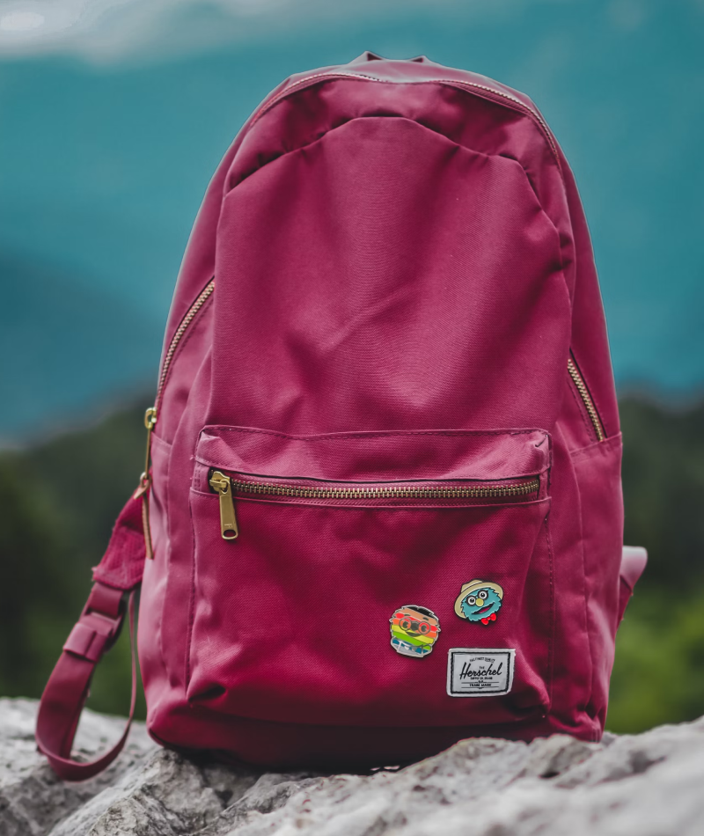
[INFO] distance camera to the maroon backpack (millimeters): 751
[INFO] the maroon backpack breadth (millimeters): 306
[INFO] length (the maroon backpack) (millimeters): 461
[INFO] depth reading for the backpack front pocket (millimeters): 725
[INFO] the backpack front pocket width estimate (millimeters): 216
[INFO] width of the rainbow burger pin at (414, 631) (millimeters): 30
[INFO] the front pocket zipper at (362, 494) major axis length (millimeters): 195
